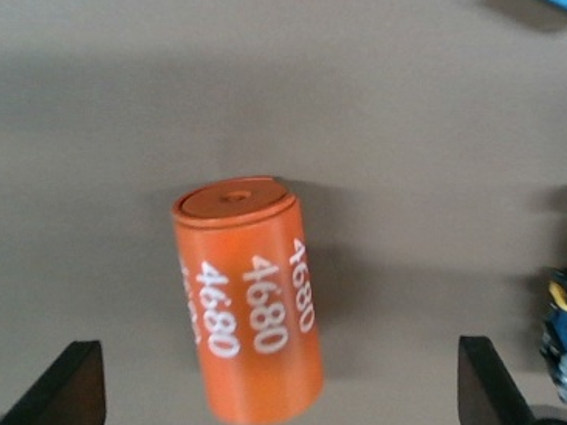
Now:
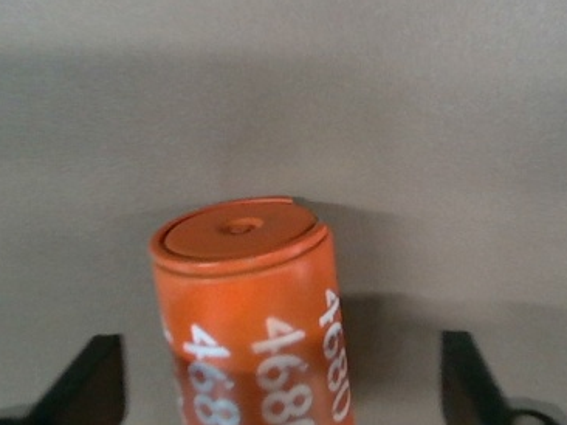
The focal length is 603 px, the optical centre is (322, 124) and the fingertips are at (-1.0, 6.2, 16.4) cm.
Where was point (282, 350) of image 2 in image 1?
[263, 278]
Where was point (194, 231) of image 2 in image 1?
[203, 200]
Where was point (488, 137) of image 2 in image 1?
[413, 131]
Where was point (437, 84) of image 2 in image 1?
[375, 93]
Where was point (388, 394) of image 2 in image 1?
[345, 321]
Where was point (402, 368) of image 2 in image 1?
[354, 301]
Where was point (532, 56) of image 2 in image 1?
[443, 73]
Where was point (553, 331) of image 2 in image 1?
[464, 273]
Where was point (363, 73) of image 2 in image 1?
[321, 86]
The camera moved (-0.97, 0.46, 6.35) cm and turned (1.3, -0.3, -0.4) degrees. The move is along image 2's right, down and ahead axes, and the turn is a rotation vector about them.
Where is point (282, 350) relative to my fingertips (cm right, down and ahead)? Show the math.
Match in image 1: (263, 278)
Lens distortion: small
Without the rotation = (263, 278) rotated by (-1.3, 0.3, 0.4) degrees = (265, 292)
Disparity in y = 292 - 350 = -58 px
Pixels from centre = 292 - 124 = 168 px
Depth = (focal length · move down - pixels from centre · move ahead) / disparity = (603 · 0.46 - 168 · 6.35) / (-58) = (277.38 - 1066.8) / (-58) = -789.42 / (-58) = 13.6 cm
Right of the camera = (x - centre x) · depth / focal length = (282 - 322) · 13.6 / 603 = -0.9 cm
Down from the camera = (y - centre y) · depth / focal length = (350 - 124) · 13.6 / 603 = 5.1 cm
From the fingertips = (right, down, depth) - fingertips = (-0.9, 5.1, 13.6) - (-1.0, 6.2, 16.4) = (0.1, -1.1, -2.8) cm
Between the fingers? maybe
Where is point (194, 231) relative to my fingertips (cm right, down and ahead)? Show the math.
Match in image 1: (203, 200)
Lens distortion: small
Without the rotation = (203, 200) rotated by (-1.3, 0.3, 0.4) degrees = (205, 213)
Disparity in y = 213 - 231 = -18 px
Pixels from centre = 213 - 124 = 89 px
Depth = (focal length · move down - pixels from centre · move ahead) / disparity = (603 · 0.46 - 89 · 6.35) / (-18) = (277.38 - 565.15) / (-18) = -287.77 / (-18) = 16.0 cm
Right of the camera = (x - centre x) · depth / focal length = (194 - 322) · 16.0 / 603 = -3.4 cm
Down from the camera = (y - centre y) · depth / focal length = (231 - 124) · 16.0 / 603 = 2.8 cm
From the fingertips = (right, down, depth) - fingertips = (-3.4, 2.8, 16.0) - (-1.0, 6.2, 16.4) = (-2.4, -3.4, -0.4) cm
Between the fingers? no
